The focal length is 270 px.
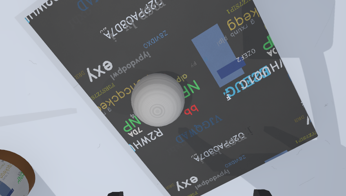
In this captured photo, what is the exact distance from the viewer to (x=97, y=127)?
270mm

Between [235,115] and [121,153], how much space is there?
12.2 centimetres

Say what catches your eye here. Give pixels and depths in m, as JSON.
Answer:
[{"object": "ball", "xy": [157, 100], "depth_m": 0.198}, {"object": "book", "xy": [211, 70], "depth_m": 0.234}]

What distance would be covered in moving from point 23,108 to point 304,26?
26.8cm

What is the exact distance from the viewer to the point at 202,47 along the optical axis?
0.226 m

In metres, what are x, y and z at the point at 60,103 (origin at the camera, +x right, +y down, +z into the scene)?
(-0.107, 0.005, 0.259)

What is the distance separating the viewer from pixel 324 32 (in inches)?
9.44

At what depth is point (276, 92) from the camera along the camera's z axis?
24.4cm

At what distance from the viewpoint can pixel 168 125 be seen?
0.831ft

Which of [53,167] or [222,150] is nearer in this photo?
[222,150]

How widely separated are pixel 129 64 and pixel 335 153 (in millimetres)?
234

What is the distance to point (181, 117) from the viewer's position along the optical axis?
0.251m

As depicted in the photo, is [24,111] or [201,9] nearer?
[201,9]

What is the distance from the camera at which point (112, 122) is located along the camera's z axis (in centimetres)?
25.1

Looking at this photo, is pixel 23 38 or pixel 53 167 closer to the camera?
pixel 23 38

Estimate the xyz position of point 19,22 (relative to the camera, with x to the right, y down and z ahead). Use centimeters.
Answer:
(-12.8, -6.3, 22.9)

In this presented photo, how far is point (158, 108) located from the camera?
7.84 inches

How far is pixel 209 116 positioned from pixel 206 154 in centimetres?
4.1
